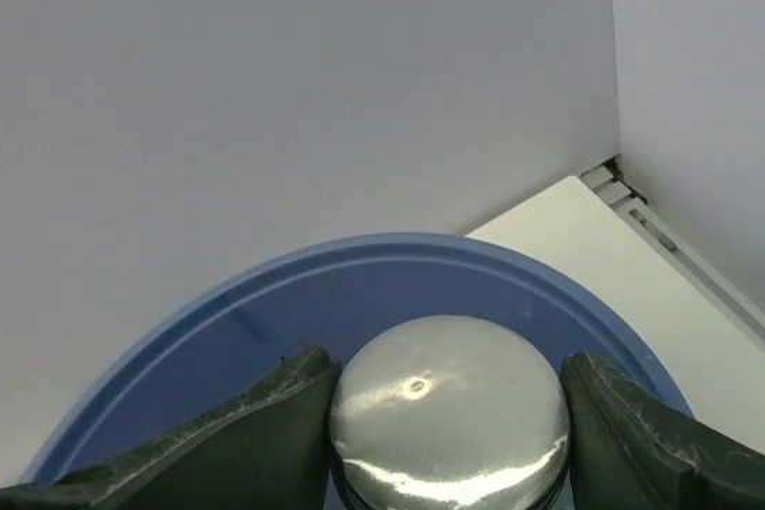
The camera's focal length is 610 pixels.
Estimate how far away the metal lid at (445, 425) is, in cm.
12.2
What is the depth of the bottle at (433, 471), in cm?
12.1
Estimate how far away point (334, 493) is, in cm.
12.7
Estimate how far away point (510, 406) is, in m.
0.125
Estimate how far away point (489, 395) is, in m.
0.126
